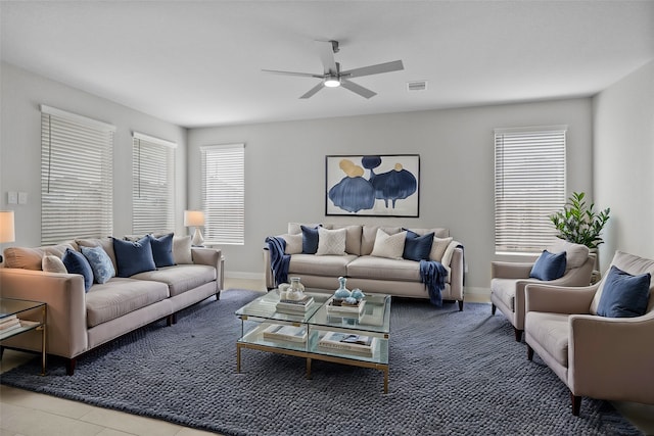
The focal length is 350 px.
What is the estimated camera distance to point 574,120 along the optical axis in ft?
15.3

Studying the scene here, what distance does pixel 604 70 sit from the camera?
3.70 metres

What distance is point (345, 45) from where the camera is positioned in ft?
10.2

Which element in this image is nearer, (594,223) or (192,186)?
(594,223)

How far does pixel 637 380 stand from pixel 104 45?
4594 millimetres

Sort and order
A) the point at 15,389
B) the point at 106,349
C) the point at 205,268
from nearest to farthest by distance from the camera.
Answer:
the point at 15,389
the point at 106,349
the point at 205,268

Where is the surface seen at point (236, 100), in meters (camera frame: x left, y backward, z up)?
(1.23, -4.71, 1.59)

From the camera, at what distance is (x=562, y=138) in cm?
473

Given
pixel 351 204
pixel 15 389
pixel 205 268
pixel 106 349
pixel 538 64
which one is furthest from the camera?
pixel 351 204

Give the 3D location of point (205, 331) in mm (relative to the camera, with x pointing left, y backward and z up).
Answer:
(1192, -3422, -1117)

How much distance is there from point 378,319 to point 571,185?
3716 millimetres

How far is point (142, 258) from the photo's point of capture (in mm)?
3816

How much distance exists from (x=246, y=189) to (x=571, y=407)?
5.17m

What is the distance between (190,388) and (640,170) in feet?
15.4

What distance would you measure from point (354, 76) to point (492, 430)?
9.16ft

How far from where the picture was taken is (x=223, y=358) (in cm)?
279

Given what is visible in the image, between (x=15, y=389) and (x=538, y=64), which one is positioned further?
(x=538, y=64)

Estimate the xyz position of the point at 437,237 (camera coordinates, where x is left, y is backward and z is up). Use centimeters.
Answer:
(-156, -489, -27)

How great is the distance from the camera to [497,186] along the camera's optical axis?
4.99 m

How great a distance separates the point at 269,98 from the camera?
4.63 m

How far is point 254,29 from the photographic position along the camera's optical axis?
9.32 ft

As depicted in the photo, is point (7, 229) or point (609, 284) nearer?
point (609, 284)

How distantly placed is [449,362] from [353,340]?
0.85m
